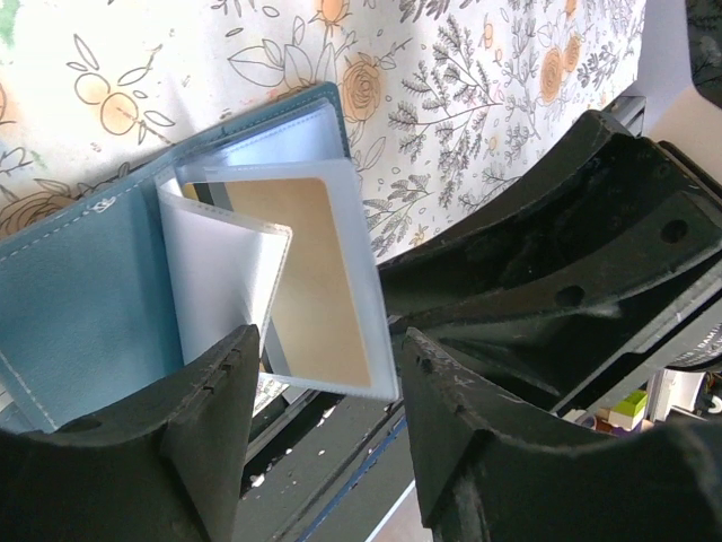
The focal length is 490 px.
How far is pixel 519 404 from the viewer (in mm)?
89

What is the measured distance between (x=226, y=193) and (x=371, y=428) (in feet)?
0.64

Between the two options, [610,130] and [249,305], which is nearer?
[249,305]

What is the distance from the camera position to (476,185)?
1.079 feet

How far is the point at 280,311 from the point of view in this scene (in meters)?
0.16

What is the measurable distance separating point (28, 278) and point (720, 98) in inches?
8.52

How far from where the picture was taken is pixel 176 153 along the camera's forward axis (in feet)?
0.52

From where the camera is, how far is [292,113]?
0.609 ft

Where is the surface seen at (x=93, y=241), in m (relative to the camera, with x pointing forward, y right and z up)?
(0.135, -0.077, 0.009)

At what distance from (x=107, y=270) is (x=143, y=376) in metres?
0.04

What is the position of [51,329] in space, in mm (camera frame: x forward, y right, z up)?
(129, -86, -16)

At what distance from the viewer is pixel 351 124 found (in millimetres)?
225

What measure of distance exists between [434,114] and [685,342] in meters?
0.17

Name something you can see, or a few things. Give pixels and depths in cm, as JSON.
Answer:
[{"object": "sleeve", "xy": [375, 340], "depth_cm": 16.5}, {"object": "gold card", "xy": [322, 282], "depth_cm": 15.5}]

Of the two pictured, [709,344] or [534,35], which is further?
[534,35]

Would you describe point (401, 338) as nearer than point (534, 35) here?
Yes

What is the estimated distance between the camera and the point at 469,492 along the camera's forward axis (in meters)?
0.07

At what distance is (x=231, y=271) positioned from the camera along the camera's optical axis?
5.70 inches
